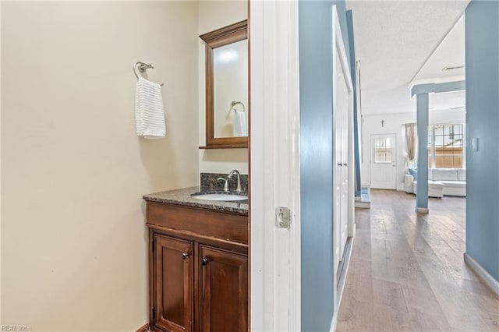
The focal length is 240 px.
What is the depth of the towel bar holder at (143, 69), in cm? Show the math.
Opposite edges: (134, 74), (164, 83)
Actual size ≈ 18.8 cm
Size in pixels = √((164 - 134)² + (83 - 74)²) = 31 px
Depth = focal length · actual size / size in pixels = 240 · 18.8 / 31 = 145.5 cm
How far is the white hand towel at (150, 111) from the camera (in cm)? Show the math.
Opposite edges: (150, 81), (150, 137)
Actual size ≈ 34.0 cm
Size in pixels = 137 - 81 = 56 px
Depth = focal length · actual size / size in pixels = 240 · 34.0 / 56 = 145.7 cm
